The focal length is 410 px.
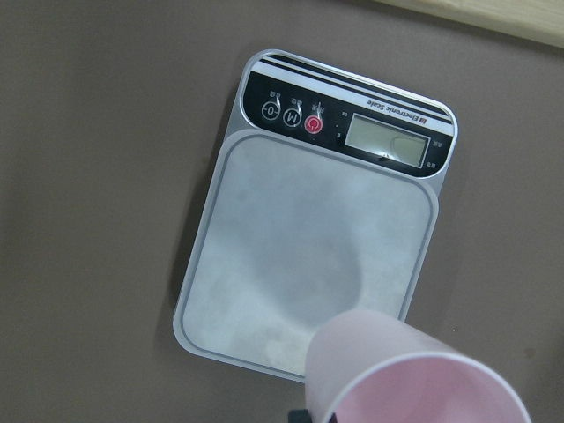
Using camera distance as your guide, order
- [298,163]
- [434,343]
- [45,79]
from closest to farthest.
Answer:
[434,343], [298,163], [45,79]

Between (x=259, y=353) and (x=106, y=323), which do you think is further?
(x=106, y=323)

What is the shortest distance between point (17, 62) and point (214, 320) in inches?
8.54

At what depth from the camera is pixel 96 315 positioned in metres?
0.291

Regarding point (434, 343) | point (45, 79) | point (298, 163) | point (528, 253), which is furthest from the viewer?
point (528, 253)

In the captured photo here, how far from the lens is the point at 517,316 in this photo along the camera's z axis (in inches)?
12.18

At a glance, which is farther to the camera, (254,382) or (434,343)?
(254,382)

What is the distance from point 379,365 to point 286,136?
15.5cm

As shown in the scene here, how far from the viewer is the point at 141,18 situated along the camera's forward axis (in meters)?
0.275

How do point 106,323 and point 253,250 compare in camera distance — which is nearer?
point 253,250

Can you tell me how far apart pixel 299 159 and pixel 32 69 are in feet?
0.626

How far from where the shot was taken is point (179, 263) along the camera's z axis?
291mm

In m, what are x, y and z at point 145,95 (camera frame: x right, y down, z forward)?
(-0.093, -0.081, 0.280)

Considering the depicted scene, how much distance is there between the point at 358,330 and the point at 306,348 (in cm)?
7.0

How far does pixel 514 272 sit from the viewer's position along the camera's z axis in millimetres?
306

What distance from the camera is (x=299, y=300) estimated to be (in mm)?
260

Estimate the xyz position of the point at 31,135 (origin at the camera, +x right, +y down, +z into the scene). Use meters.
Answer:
(-0.171, -0.053, 0.278)

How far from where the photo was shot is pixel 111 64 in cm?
27.7

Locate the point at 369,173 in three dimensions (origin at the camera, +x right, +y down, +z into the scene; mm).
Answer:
(54, -25, 256)

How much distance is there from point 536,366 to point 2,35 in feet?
1.480

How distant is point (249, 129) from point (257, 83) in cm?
3.5

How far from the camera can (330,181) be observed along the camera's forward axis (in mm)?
255

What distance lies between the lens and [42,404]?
294 millimetres
